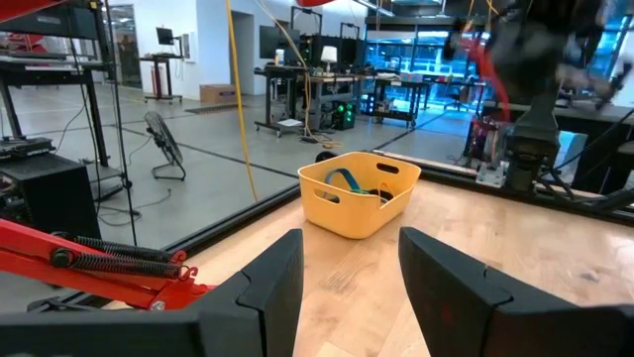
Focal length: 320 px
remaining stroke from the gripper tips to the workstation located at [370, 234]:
32cm
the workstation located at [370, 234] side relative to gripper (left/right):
right
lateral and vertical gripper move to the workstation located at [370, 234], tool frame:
right: 6cm and down: 18cm
